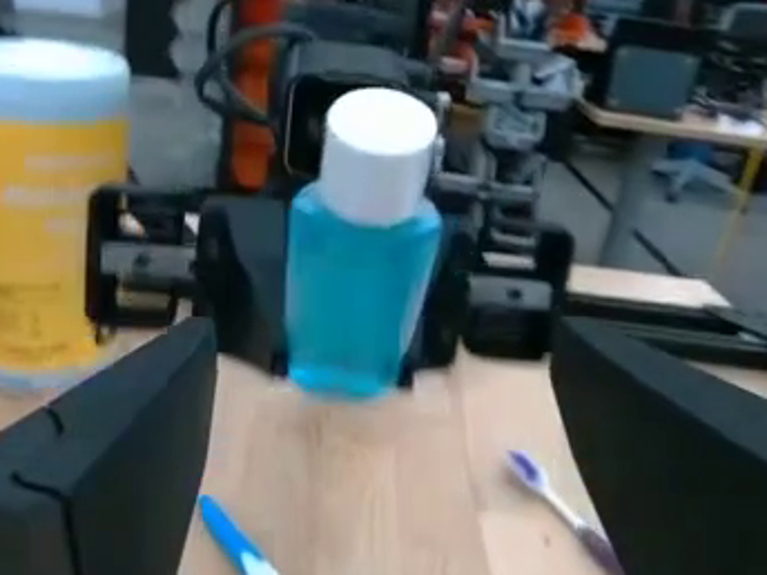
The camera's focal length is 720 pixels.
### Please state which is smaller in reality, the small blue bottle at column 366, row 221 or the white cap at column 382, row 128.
the white cap

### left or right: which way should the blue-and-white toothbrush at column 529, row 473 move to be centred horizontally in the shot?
left

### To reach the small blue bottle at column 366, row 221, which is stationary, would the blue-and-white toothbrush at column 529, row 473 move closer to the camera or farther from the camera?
closer

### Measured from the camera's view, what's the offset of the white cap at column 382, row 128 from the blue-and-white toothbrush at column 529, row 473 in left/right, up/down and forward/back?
left by 12.1 centimetres, then up by 17.6 centimetres, then back by 30.1 centimetres

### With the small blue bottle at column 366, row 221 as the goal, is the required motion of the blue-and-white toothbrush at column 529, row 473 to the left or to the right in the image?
left

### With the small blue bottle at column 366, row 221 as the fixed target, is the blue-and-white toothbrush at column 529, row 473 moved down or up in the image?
up

